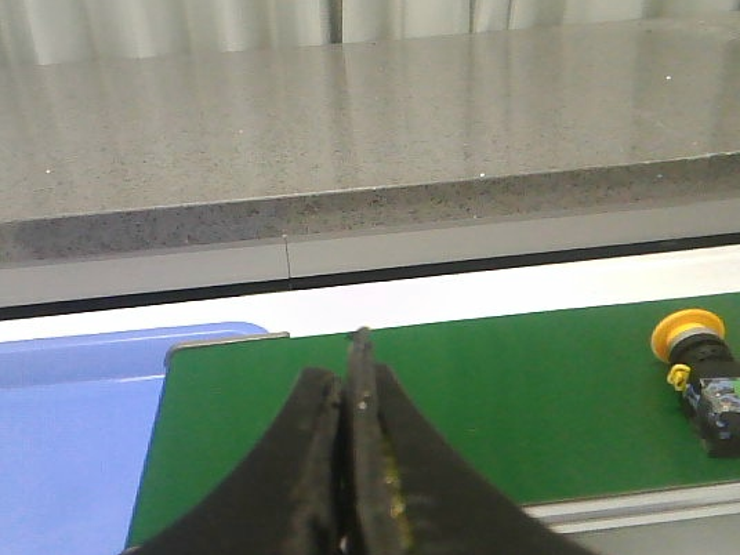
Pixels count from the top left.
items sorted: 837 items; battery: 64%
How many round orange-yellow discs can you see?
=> There is one round orange-yellow disc.
Is the spot at (718, 388) further back in the scene than the blue tray at (13, 452)? Reply YES or NO.
=> NO
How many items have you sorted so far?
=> 837 items.
Need depth of the spot at (494, 395) from the camera. Measure in cm. A rough figure will do. Spell it out.
=> Thirty-eight centimetres
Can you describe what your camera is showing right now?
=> A dark, blurry gripper reaches in from the bottom, over a large green surface with a blue one to its left. On the right is a dark object with a round orange-yellow end, and behind everything runs a speckled grey-brown slab with a pale edge below it.
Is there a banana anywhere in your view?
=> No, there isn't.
Determine the distance from the spot at (718, 388) to the blue tray at (13, 452). Measure in cm. A rough figure will do. Spell it out.
=> Forty-two centimetres
